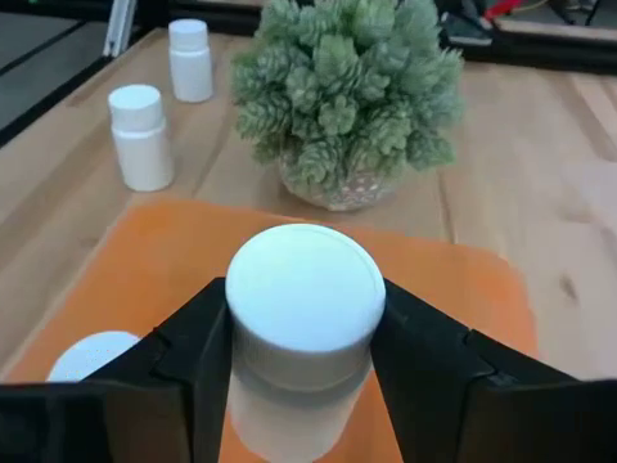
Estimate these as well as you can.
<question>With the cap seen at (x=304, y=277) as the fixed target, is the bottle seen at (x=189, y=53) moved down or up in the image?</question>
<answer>down</answer>
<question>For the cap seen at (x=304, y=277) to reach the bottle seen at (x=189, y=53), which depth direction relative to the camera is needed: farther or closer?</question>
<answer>farther</answer>
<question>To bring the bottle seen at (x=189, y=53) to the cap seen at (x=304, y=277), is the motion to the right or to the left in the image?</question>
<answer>right</answer>
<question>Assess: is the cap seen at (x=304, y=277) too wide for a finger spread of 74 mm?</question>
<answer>No</answer>
